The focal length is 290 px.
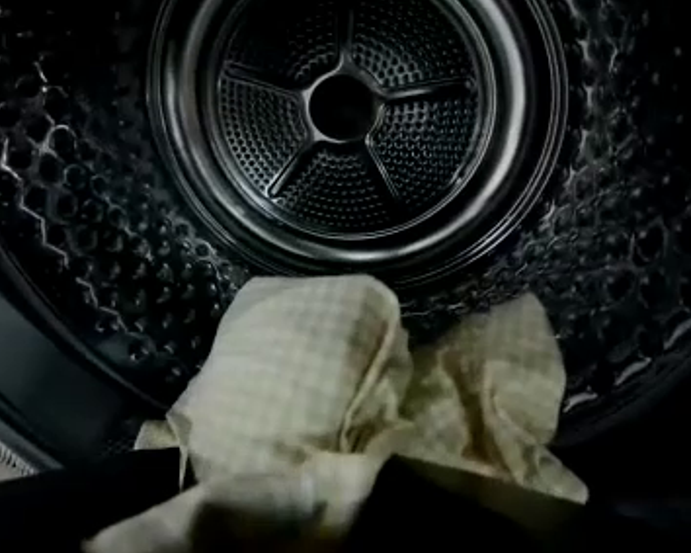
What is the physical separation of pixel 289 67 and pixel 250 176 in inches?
6.25

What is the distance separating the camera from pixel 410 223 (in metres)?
0.443

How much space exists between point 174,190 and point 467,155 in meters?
0.414

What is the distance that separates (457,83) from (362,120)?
129 mm

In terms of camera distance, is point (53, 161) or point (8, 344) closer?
point (8, 344)

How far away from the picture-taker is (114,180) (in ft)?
0.917

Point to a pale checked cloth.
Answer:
(323, 380)

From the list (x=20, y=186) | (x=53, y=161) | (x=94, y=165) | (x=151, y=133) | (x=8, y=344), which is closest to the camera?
(x=8, y=344)

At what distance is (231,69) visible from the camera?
331mm

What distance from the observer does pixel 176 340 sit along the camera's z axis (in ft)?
0.970

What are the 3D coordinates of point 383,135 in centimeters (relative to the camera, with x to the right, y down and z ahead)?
(5.5, -18.4, 38.4)

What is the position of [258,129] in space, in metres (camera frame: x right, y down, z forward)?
(-0.110, -0.205, 0.376)

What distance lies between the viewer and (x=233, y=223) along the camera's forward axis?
0.429 meters

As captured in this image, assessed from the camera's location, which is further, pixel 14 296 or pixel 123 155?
pixel 123 155

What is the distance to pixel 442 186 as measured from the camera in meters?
0.418

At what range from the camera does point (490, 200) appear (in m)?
0.410

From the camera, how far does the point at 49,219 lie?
7.70 inches

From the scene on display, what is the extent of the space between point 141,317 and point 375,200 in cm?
34.7
